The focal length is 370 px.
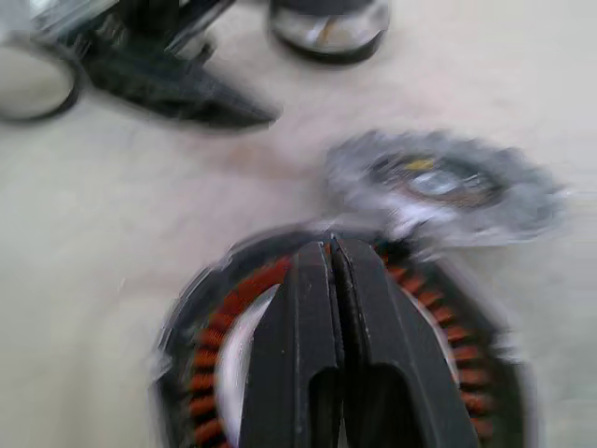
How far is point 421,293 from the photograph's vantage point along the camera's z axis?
0.366ft

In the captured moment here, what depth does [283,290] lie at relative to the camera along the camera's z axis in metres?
0.07

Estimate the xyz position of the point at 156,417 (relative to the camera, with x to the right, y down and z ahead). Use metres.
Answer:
(-0.040, 0.056, 0.106)

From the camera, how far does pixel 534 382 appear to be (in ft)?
0.37

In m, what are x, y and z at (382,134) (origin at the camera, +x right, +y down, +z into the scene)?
(0.040, -0.040, 0.164)

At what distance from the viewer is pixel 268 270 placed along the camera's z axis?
11.6cm

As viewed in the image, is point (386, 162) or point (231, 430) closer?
point (231, 430)

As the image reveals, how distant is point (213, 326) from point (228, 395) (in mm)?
19

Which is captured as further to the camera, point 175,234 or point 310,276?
point 175,234

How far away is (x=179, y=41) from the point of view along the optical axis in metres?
0.15

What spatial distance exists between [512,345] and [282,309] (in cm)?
9.1

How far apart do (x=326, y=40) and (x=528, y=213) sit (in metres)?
0.15

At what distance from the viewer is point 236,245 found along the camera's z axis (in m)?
0.14

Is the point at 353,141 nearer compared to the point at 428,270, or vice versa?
the point at 428,270

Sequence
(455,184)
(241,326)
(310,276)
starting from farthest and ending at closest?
(455,184)
(241,326)
(310,276)

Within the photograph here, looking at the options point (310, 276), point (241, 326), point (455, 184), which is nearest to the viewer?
point (310, 276)

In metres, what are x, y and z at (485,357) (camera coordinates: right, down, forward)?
(0.054, 0.037, 0.102)

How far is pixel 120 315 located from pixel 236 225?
55 millimetres

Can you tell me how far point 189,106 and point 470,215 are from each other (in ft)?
0.37

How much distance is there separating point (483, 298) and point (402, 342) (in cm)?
9.1

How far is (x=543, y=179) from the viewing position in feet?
0.46

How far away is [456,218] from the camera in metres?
0.13

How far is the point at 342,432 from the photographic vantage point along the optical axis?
64 millimetres
